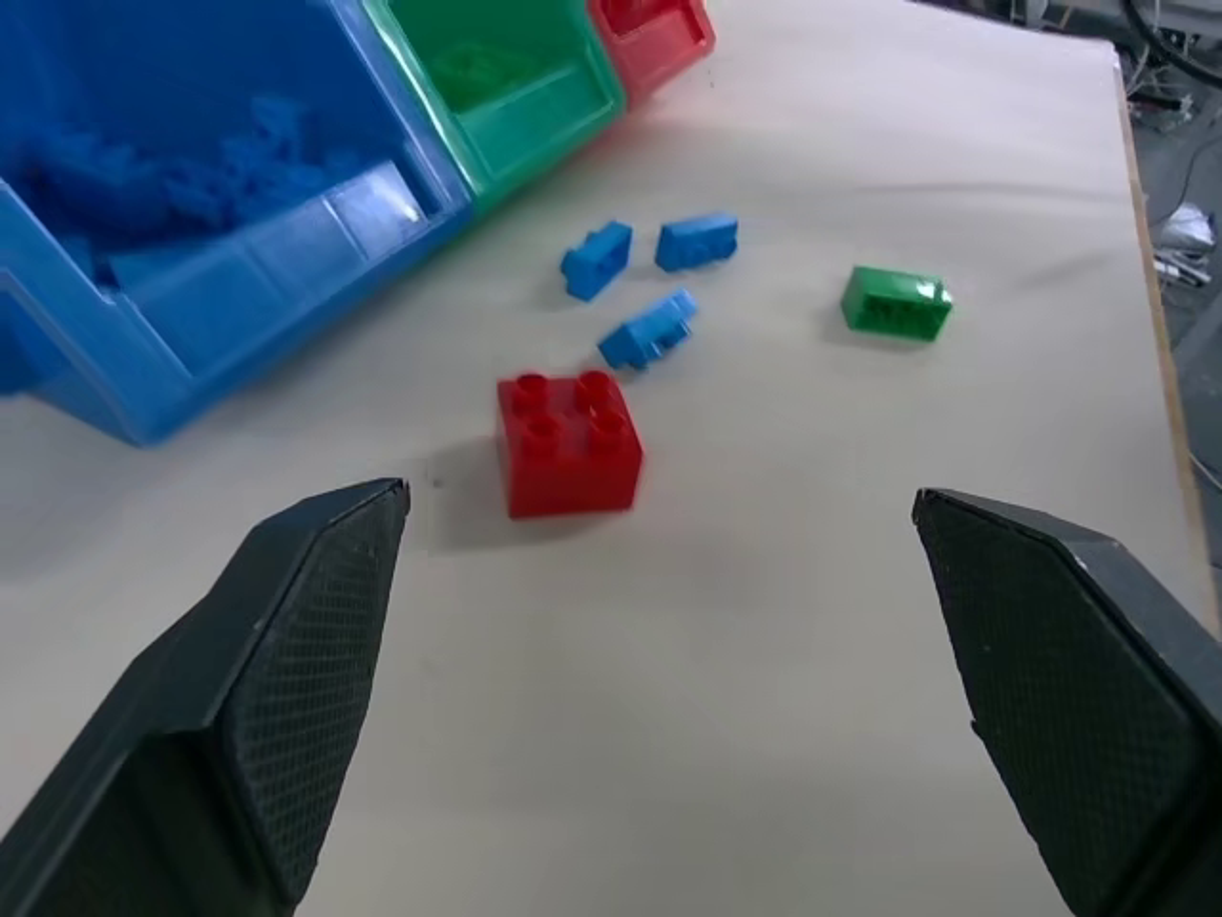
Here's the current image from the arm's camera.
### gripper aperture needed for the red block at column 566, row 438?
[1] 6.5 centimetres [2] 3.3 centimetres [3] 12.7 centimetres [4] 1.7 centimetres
[2]

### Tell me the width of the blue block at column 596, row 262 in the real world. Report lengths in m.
0.016 metres.

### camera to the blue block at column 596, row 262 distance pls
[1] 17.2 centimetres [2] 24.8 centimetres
[2]

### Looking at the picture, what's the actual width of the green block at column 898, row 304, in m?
0.022 metres.

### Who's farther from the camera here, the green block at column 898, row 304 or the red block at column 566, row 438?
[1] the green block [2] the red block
[1]

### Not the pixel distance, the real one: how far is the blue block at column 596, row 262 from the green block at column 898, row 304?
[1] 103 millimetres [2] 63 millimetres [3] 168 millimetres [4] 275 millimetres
[1]

